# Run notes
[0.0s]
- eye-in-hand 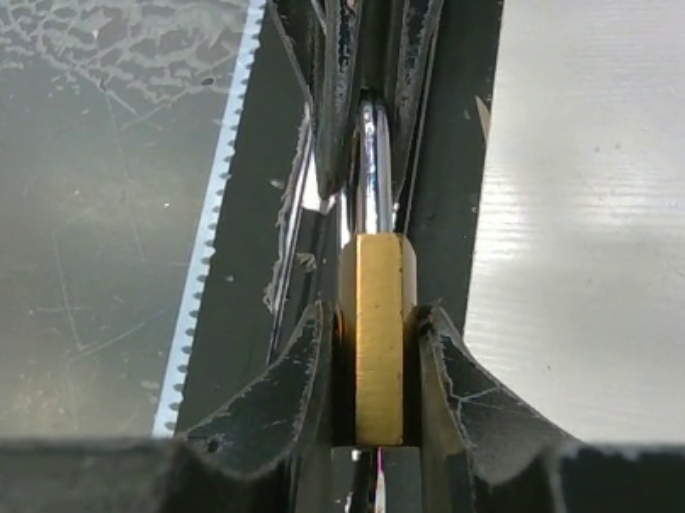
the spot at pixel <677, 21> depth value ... 334 millimeters
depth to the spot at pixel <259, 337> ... 379 millimeters
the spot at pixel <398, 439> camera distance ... 113 millimeters
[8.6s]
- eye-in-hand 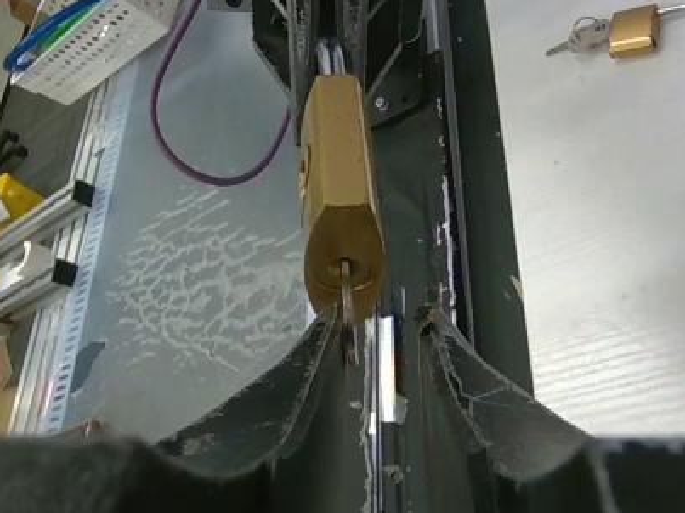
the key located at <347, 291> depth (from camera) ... 139 millimeters
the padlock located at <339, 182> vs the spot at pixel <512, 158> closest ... the padlock located at <339, 182>
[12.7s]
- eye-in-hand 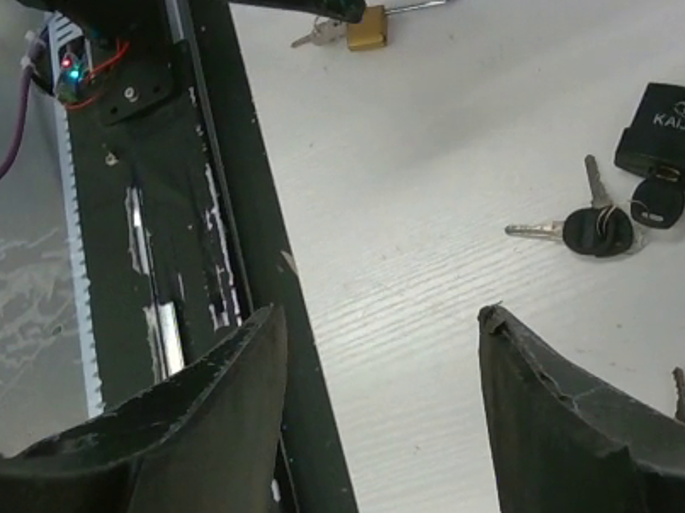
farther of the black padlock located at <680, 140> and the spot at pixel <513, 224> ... the spot at pixel <513, 224>
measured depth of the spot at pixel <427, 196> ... 412 millimeters
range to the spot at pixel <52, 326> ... 498 millimeters
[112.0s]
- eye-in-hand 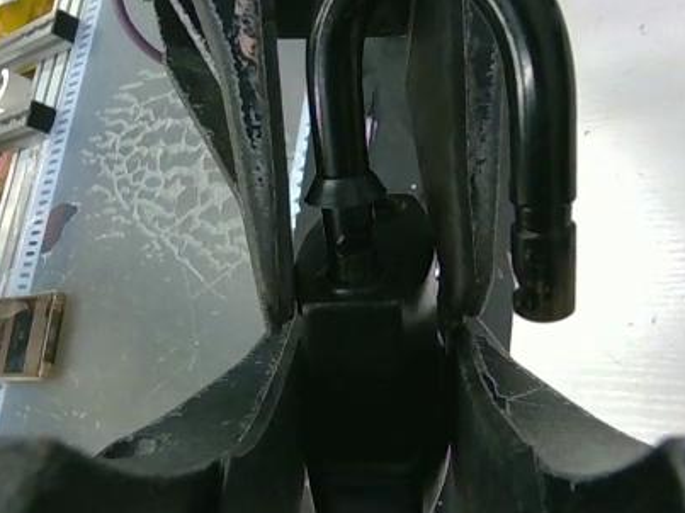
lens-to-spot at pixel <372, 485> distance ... 122 millimeters
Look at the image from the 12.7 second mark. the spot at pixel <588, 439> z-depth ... 74 millimeters
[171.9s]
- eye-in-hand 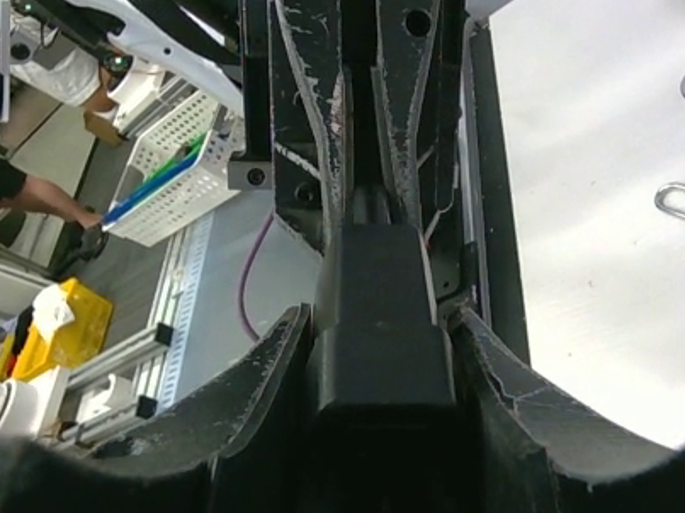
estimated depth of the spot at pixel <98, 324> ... 3295 millimeters
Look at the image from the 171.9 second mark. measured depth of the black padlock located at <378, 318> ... 112 millimeters
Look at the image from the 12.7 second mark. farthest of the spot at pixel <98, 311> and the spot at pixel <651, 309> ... the spot at pixel <98, 311>
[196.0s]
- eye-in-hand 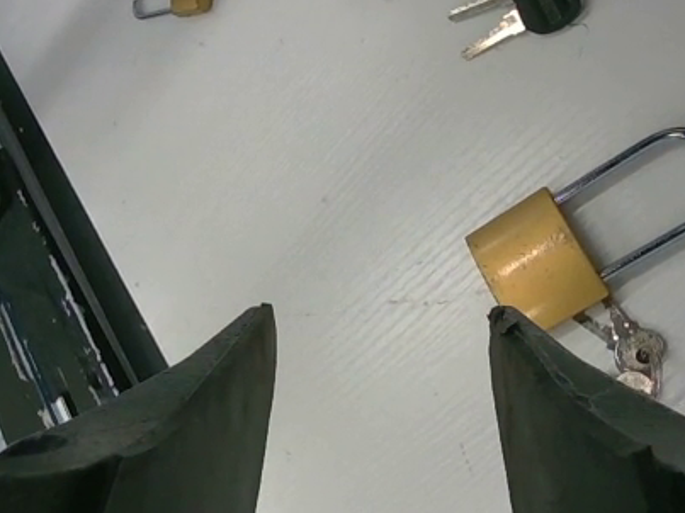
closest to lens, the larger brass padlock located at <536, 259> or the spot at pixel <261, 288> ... the larger brass padlock located at <536, 259>
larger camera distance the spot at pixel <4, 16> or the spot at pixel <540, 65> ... the spot at pixel <4, 16>
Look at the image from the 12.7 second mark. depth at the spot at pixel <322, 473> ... 398 millimeters
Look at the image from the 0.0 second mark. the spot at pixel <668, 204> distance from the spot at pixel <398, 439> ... 257 millimeters
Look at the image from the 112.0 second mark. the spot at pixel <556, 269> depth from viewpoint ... 105 millimeters
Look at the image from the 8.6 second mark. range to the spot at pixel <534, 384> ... 356 millimeters
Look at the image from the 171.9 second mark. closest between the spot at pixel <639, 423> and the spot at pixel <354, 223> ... the spot at pixel <354, 223>
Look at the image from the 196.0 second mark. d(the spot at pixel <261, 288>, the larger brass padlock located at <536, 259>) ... 170 millimeters
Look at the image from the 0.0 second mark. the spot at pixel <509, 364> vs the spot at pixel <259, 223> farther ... the spot at pixel <259, 223>
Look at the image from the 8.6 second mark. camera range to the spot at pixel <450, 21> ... 510 millimeters
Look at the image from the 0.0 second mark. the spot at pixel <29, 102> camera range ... 502 millimeters
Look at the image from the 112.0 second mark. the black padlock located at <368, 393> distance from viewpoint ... 116 millimeters
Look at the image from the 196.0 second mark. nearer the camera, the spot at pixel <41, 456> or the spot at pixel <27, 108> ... the spot at pixel <41, 456>
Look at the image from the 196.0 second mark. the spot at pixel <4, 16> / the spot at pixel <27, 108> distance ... 93 millimeters
